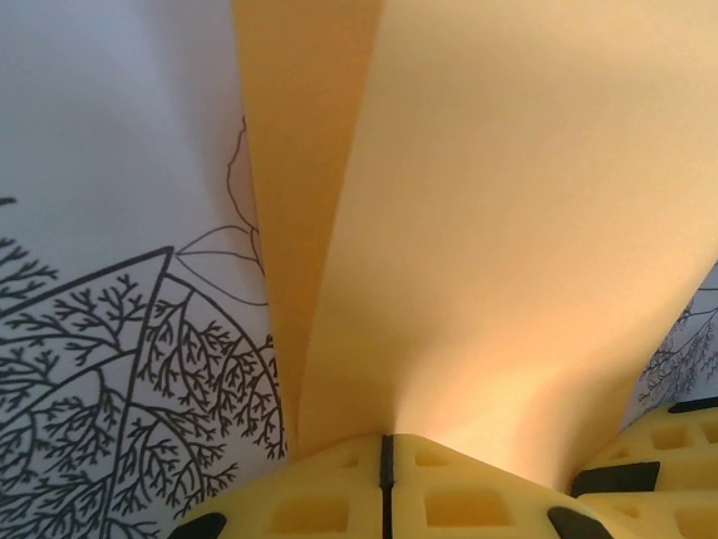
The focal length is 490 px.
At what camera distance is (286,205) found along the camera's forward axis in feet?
0.237

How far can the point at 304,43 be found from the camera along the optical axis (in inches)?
2.65

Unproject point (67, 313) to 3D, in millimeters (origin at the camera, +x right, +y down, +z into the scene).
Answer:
(-36, 5, 62)

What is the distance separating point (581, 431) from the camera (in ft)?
0.415

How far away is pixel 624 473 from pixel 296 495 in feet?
0.325

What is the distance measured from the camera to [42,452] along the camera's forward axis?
0.211ft

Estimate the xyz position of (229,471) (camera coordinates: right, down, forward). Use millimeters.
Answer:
(-21, 33, 79)

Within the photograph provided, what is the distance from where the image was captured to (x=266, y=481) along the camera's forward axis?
0.233ft

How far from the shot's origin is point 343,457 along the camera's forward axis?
0.259ft

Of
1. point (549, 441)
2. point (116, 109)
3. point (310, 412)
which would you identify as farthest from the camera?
point (549, 441)

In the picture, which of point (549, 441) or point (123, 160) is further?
point (549, 441)

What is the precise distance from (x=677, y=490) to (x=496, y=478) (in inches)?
3.29

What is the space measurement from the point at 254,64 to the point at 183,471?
0.197 feet

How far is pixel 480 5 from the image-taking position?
0.078 meters

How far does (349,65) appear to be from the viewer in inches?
2.80

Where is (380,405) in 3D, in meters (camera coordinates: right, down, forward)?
(0.004, 0.025, 0.090)

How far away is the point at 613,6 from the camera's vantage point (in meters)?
0.092

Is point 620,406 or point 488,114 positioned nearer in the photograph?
point 488,114

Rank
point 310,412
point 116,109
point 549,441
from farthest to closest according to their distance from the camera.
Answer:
point 549,441
point 310,412
point 116,109

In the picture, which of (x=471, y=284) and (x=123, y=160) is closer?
(x=123, y=160)

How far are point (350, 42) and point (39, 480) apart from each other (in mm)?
73

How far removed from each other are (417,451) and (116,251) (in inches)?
2.15

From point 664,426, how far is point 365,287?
0.357 ft
